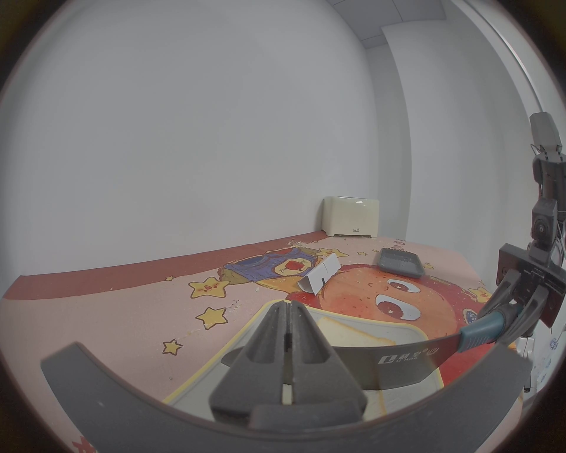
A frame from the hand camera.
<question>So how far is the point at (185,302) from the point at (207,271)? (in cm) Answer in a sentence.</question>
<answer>The vector from the point at (185,302) to the point at (207,271) has a length of 9.5 cm.</answer>
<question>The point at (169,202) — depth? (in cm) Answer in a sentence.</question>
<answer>Relative to the camera, the point at (169,202) sits at a depth of 28.6 cm.</answer>
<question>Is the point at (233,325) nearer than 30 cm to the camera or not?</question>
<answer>Yes.</answer>
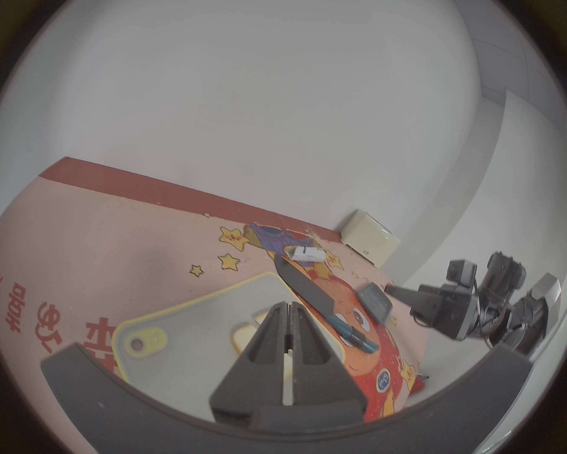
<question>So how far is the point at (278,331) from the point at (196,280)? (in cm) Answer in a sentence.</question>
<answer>The vector from the point at (278,331) to the point at (196,280) has a length of 9.6 cm.</answer>
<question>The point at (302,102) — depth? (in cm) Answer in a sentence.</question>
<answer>Relative to the camera, the point at (302,102) sits at a depth of 29.5 cm.</answer>
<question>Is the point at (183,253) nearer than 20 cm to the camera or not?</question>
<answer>Yes.</answer>
